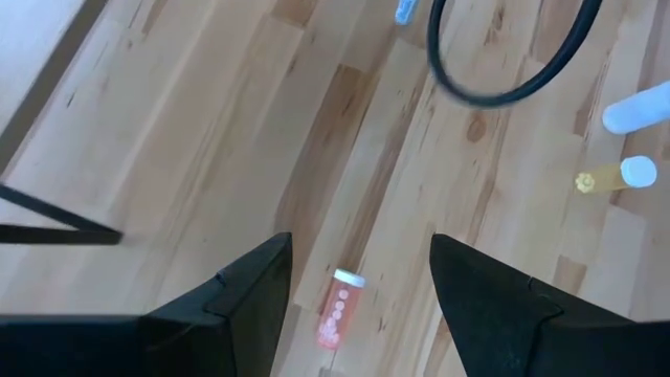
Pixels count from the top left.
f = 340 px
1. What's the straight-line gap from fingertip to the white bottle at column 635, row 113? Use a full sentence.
The straight-line distance between the gripper tips and the white bottle at column 635, row 113 is 36.8 cm.
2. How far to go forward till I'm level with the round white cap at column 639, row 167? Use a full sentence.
Only counting the approach direction, the round white cap at column 639, row 167 is forward of the fingertip plane by 18.0 cm.
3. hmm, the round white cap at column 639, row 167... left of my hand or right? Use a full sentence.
Relative to my fingers, the round white cap at column 639, row 167 is on my right.
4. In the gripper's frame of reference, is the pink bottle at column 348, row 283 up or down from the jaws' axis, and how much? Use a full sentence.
In tool coordinates, the vertical delta from the gripper's pointing axis to the pink bottle at column 348, row 283 is 12.4 cm down.
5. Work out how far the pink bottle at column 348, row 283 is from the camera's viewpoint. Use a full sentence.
The z-distance from the camera to the pink bottle at column 348, row 283 is 30.1 cm.
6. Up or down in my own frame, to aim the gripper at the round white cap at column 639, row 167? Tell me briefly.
The gripper should go down.
